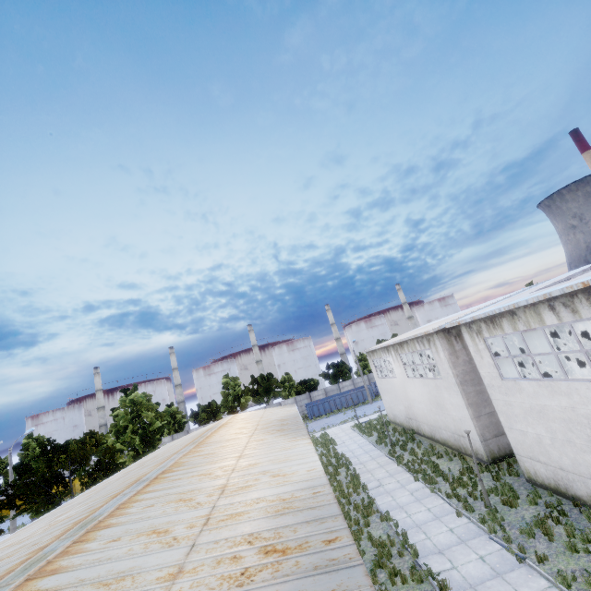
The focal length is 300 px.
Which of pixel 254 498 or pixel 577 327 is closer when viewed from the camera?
pixel 254 498

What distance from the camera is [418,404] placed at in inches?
939

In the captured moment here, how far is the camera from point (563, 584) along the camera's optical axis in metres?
8.55

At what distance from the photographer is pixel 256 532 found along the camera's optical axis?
5930 mm

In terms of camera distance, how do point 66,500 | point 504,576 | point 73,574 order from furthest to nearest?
point 66,500, point 504,576, point 73,574

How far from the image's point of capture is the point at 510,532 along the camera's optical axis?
11.3 m

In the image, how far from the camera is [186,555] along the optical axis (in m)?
5.52

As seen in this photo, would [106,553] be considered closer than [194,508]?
Yes

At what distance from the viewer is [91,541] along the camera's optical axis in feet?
22.2

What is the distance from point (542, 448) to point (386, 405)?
20171 millimetres

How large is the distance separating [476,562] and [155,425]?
2987 centimetres

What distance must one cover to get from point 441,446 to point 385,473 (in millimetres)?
4999

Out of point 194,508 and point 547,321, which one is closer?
point 194,508

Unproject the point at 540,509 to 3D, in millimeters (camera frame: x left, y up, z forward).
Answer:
(-10028, -8743, 12086)

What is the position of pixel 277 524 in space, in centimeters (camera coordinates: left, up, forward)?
(37, -472, 608)

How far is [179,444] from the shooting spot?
2106cm

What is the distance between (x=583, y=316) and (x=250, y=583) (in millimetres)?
11875

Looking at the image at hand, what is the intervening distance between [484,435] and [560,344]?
6464mm

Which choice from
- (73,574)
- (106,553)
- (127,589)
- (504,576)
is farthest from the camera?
(504,576)

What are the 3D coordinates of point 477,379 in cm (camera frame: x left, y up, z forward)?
(-1107, -507, 1794)

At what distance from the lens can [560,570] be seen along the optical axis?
28.4 feet

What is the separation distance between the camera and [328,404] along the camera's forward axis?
162ft

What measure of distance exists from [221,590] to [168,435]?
60.4 meters
